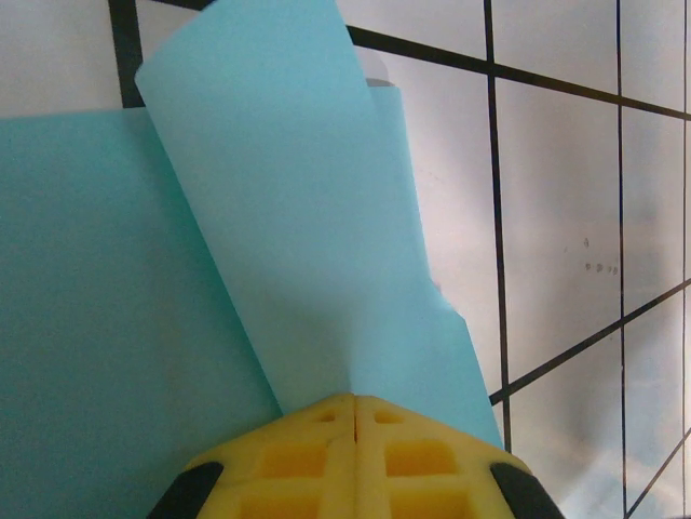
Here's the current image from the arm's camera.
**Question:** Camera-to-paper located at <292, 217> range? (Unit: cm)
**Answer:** approximately 7.8 cm

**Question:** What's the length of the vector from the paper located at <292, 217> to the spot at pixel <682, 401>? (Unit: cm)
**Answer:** approximately 30.7 cm

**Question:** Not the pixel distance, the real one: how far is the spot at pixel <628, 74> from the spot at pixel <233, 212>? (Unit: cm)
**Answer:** approximately 20.6 cm

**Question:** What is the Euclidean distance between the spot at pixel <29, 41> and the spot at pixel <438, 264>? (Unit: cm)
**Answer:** approximately 9.4 cm

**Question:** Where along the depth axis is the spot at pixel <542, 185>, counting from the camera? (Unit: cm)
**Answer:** approximately 14.7 cm

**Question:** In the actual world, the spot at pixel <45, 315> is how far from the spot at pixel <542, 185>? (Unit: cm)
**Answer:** approximately 14.5 cm

